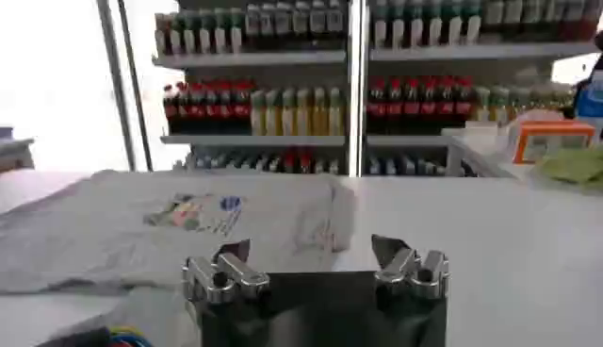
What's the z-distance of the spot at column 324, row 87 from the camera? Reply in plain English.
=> Relative to the camera, the spot at column 324, row 87 sits at a depth of 136.5 centimetres.
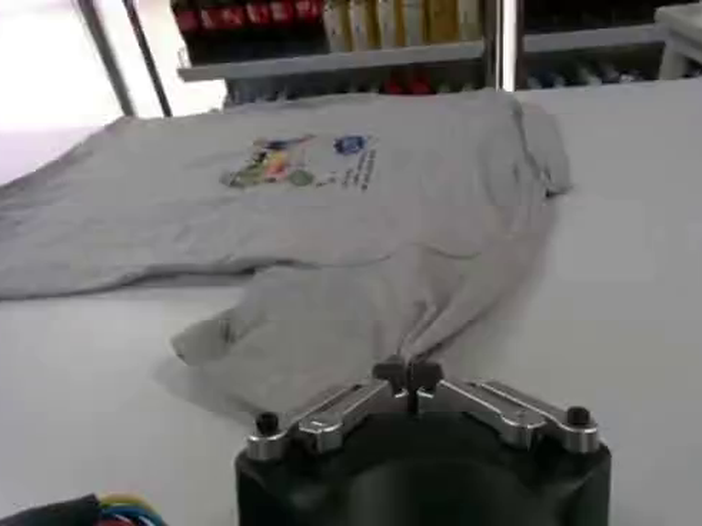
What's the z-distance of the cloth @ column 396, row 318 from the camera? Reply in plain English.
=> Relative to the camera, the cloth @ column 396, row 318 sits at a depth of 26.6 centimetres.
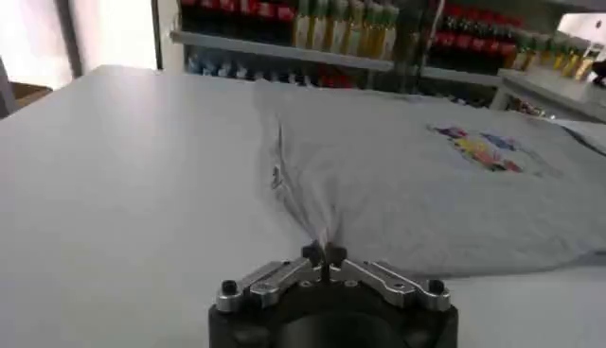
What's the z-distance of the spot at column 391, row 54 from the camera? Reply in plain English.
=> Relative to the camera, the spot at column 391, row 54 sits at a depth of 130.6 centimetres.
